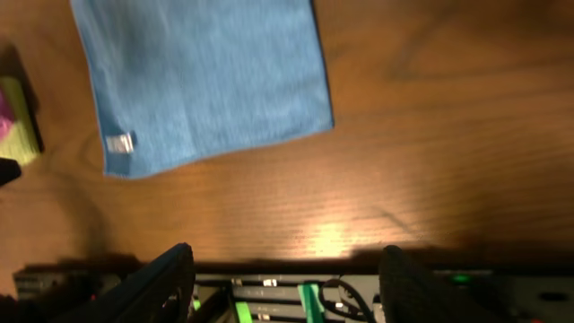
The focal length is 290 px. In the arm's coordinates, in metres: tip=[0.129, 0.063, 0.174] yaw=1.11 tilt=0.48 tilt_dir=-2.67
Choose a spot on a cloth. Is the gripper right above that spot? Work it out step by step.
Cloth: at (208, 77)
Going straight down, the gripper lands at: (364, 170)
Error right in the picture ≈ -0.168 m
Error up in the picture ≈ 0.089 m
Picture right, in the arm's axes = (cos(yaw), sin(yaw)) = (cos(1.11), sin(1.11)) = (0.445, 0.896)
Picture up, in the arm's axes = (-sin(yaw), cos(yaw)) = (-0.896, 0.445)
Move = error right * picture right + error up * picture up = -0.168 * (0.445, 0.896) + 0.089 * (-0.896, 0.445) = (-0.155, -0.111) m
Goal = tip + move = (0.129, 0.063) + (-0.155, -0.111) = (-0.026, -0.048) m
Distance to move = sqrt((-0.155)^2 + (-0.111)^2) = 0.191 m
Lined up (within 0.02 m)? 0.191 >= 0.02, so no
